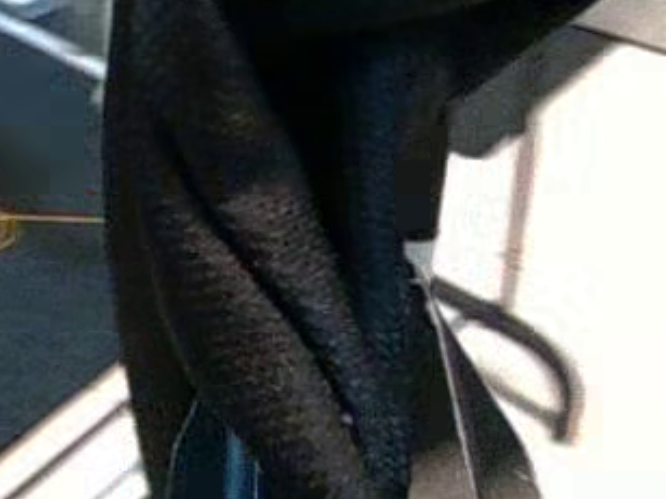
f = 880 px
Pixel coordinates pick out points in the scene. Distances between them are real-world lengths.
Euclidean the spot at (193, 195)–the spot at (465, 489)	3 cm
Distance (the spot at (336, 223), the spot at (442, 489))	2 cm
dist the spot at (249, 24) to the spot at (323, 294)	2 cm
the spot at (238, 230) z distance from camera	7 cm
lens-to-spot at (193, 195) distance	7 cm
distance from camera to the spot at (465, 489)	7 cm
